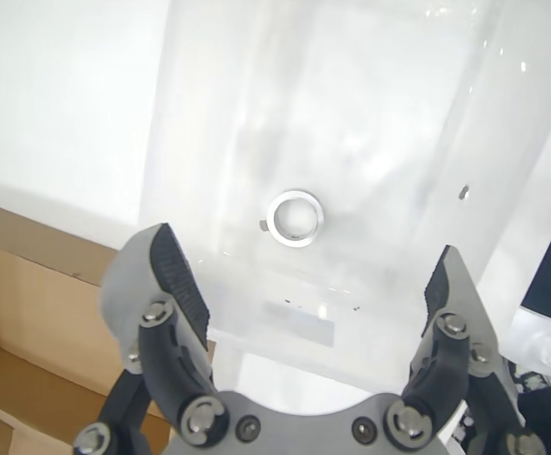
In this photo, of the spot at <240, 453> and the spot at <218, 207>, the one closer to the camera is the spot at <240, 453>.
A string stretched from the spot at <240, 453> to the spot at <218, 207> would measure twenty-two centimetres.
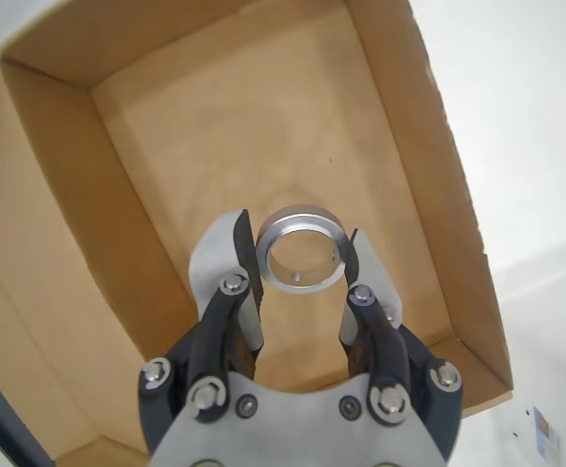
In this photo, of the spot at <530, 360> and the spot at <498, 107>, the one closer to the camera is the spot at <498, 107>.
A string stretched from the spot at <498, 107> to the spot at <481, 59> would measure four centimetres.
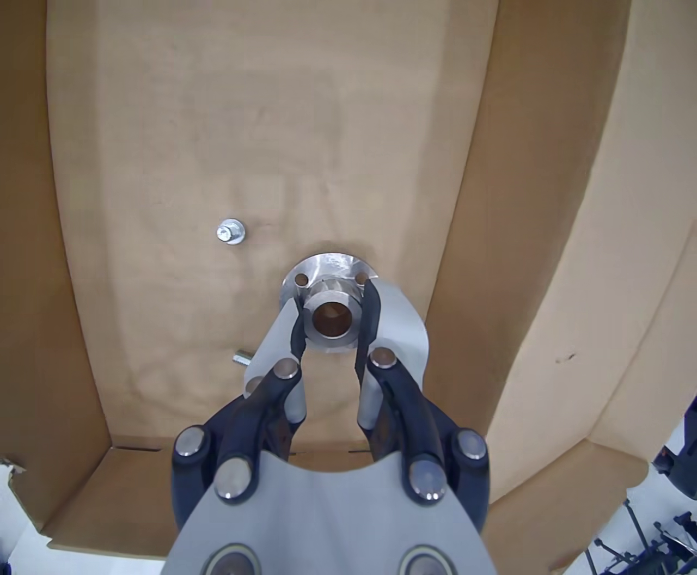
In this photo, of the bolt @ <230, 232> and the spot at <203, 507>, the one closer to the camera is the spot at <203, 507>.
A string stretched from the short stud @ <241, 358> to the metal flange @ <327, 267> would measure seven centimetres.
